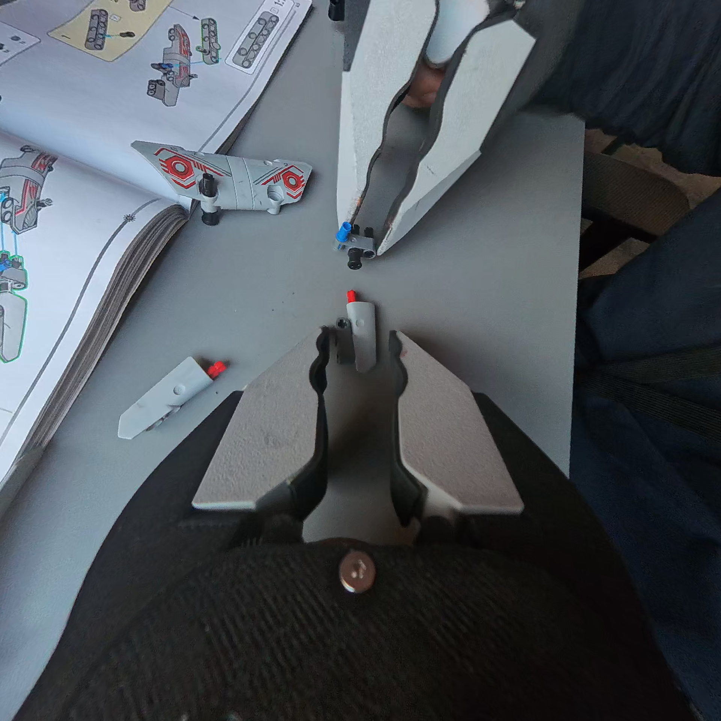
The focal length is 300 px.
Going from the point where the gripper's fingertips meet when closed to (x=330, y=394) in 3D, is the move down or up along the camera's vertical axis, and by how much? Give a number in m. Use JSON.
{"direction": "down", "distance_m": 0.032}

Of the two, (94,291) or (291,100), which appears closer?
(94,291)

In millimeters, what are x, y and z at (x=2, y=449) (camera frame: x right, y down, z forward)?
(-126, 31, 106)

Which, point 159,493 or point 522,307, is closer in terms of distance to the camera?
point 159,493

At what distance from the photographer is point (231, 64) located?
0.602 ft

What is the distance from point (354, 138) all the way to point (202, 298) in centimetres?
10.0

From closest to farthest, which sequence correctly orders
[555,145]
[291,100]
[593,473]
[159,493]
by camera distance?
[159,493] < [291,100] < [593,473] < [555,145]

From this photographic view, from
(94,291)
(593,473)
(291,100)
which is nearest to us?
(94,291)

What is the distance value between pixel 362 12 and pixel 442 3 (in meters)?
0.04

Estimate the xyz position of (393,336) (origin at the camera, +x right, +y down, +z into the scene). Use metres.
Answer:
(0.014, -0.010, 0.125)

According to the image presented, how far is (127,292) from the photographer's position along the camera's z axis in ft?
0.43

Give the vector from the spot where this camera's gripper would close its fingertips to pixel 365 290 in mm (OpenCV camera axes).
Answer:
(3, -24, 15)

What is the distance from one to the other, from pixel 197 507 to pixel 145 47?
25.1cm

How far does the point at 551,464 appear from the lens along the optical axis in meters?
0.07

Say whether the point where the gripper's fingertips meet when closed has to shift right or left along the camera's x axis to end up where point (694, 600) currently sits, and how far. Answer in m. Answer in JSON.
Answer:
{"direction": "right", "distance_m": 0.178}

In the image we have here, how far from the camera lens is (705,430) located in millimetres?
174

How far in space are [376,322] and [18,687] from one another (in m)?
0.19

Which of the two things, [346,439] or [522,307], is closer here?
[346,439]

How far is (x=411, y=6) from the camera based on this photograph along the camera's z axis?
11.5 cm

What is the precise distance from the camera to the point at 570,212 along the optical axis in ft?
0.74

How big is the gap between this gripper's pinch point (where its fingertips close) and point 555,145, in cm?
23.7

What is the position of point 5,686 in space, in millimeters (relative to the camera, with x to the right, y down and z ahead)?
(-115, 106, 98)

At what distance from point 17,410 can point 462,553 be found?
6.01 inches

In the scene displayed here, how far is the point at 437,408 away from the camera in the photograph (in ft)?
0.29

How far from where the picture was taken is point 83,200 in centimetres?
12.2

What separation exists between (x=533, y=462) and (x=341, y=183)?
0.14m

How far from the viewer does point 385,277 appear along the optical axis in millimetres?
173
